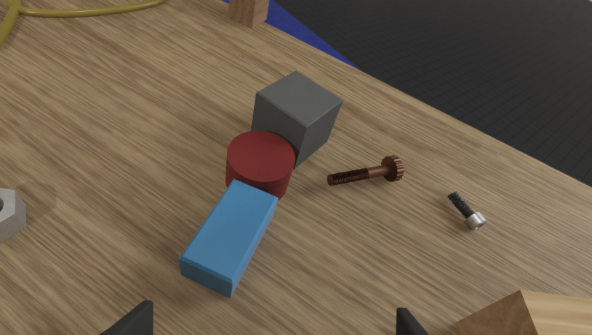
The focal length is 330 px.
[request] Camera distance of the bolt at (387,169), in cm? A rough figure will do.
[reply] 23 cm
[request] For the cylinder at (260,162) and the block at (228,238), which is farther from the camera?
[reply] the cylinder
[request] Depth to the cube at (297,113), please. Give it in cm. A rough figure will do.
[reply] 21 cm
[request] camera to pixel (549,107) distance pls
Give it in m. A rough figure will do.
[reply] 1.70 m
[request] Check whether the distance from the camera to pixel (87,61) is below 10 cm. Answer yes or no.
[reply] no
